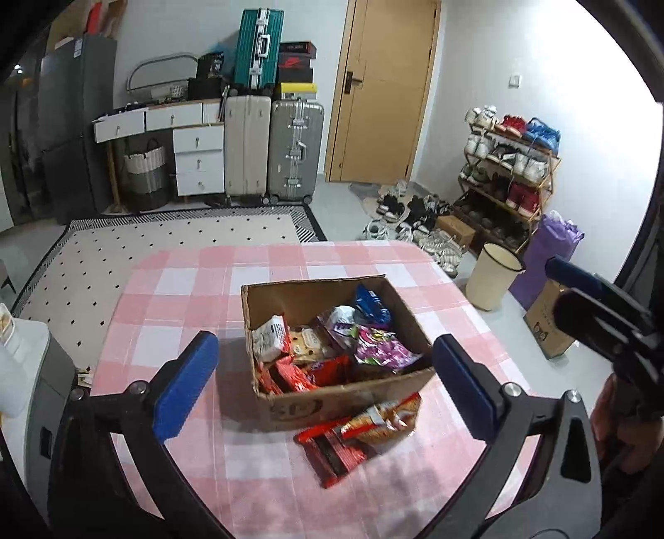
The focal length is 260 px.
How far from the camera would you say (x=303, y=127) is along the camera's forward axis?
1793mm

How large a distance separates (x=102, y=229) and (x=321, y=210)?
1935 mm

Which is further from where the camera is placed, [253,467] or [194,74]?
[194,74]

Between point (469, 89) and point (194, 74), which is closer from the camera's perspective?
point (194, 74)

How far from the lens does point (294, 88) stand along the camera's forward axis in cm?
170.4

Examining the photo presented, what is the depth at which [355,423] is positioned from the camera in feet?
0.839

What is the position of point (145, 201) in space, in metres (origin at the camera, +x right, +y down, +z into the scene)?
(-1.503, -0.536, 1.767)

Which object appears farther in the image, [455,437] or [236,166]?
[236,166]

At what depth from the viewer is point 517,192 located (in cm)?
156.8

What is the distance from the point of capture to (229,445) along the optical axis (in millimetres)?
254

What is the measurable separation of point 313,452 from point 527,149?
93.79 inches

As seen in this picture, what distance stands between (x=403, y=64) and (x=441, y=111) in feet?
2.589

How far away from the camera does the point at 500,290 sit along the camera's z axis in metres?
1.338

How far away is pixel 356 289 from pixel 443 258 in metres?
1.472

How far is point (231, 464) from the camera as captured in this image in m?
0.231

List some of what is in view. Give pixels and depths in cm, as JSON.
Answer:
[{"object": "red wrapper", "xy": [332, 452], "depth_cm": 25.7}, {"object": "snacks", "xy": [327, 344], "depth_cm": 37.1}, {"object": "orange-patterned bag", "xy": [381, 418], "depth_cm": 25.6}]

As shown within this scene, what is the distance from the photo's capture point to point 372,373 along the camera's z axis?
0.977 ft

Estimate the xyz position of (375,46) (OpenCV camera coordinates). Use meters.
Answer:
(0.597, -2.485, 2.098)
